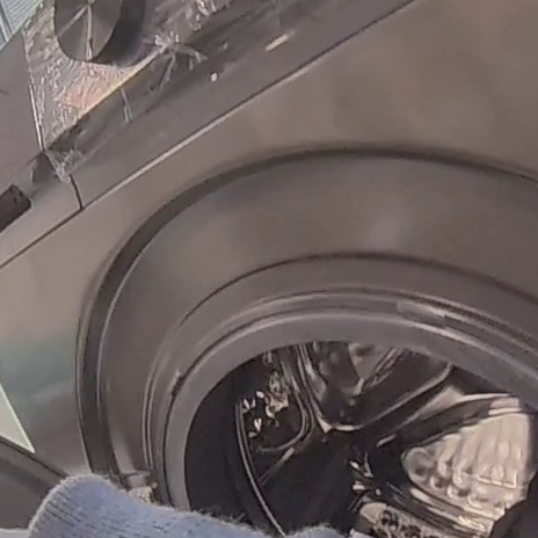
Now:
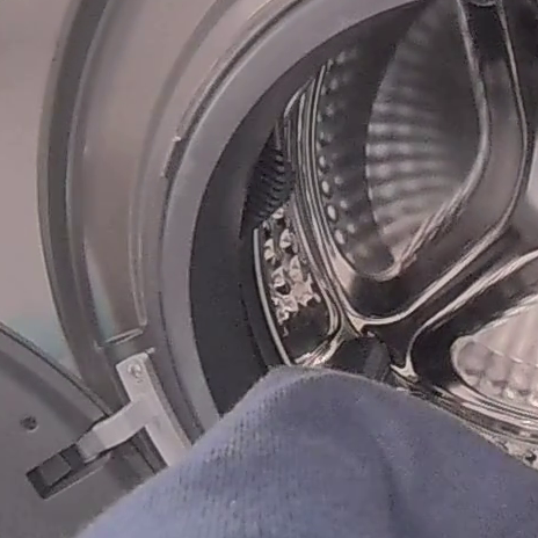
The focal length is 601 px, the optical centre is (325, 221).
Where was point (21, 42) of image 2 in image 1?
[64, 271]
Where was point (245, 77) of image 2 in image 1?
[228, 352]
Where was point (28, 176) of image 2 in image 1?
[67, 357]
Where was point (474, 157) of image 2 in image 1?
hidden
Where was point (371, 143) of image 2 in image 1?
hidden
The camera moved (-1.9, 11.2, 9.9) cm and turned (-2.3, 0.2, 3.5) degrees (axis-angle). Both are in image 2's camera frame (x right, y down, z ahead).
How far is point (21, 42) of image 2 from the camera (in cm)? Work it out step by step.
Match in image 1: (64, 271)
Lens distortion: too large to triangulate
Depth ~ 26.0 cm
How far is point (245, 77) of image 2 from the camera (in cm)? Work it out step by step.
Match in image 1: (228, 352)
Lens distortion: small
Without the rotation = (228, 352) rotated by (2.3, -0.2, -3.5) degrees = (234, 333)
Shift in y = 333 - 77 = 256 px
Pixels from centre = 333 - 221 = 112 px
Depth = (focal length * move down - pixels from centre * move ahead) / shift = (601 * 11.2 - 112 * 9.9) / 256 = (6731.2 - 1108.8) / 256 = 5622.4 / 256 = 22.0 cm
